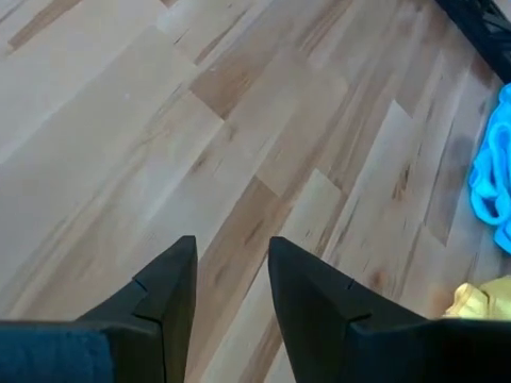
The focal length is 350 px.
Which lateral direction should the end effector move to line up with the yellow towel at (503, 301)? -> Right.
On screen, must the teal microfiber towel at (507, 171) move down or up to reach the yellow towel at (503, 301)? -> Down.
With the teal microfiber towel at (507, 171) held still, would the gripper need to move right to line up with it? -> Yes.
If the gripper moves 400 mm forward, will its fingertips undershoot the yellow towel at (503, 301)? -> No.
